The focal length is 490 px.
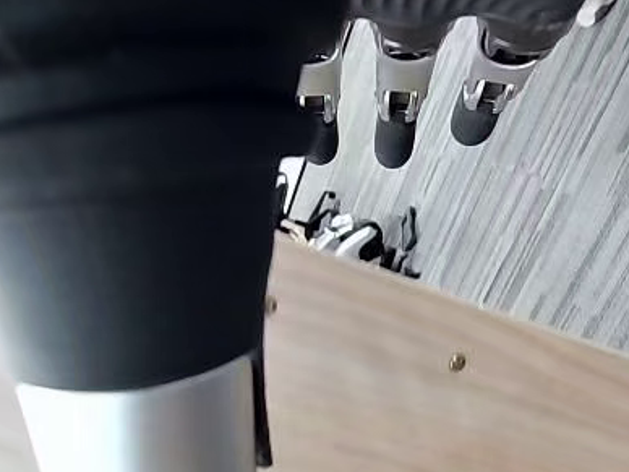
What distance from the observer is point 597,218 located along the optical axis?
1.044m

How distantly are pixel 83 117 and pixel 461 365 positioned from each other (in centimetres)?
24.2

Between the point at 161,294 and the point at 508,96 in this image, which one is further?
the point at 508,96

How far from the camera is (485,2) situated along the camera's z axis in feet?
0.279

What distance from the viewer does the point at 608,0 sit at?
4.116ft

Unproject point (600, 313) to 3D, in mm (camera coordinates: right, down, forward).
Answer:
(571, 156, 950)

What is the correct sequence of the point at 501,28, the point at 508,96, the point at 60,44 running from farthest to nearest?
the point at 508,96 > the point at 501,28 > the point at 60,44

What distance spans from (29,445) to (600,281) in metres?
1.044

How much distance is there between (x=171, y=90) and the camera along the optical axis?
5.2cm

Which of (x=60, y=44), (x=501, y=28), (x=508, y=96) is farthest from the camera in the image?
(x=508, y=96)

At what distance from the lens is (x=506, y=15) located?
0.090 metres

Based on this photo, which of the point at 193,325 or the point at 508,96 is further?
the point at 508,96

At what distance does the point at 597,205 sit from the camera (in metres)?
1.058

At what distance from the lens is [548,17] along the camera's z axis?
0.090m

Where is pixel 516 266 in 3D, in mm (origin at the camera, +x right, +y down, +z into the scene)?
(530, 83, 1268)

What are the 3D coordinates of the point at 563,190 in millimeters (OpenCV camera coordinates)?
(603, -108, 1187)

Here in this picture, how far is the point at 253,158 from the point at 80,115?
1.8 centimetres

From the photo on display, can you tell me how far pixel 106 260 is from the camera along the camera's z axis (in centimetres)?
5.4

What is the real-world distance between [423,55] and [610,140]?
1133 mm

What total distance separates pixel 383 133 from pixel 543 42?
76 millimetres

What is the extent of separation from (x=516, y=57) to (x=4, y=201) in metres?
0.127

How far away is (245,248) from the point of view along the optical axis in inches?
2.38

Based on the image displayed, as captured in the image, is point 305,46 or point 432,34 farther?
point 432,34
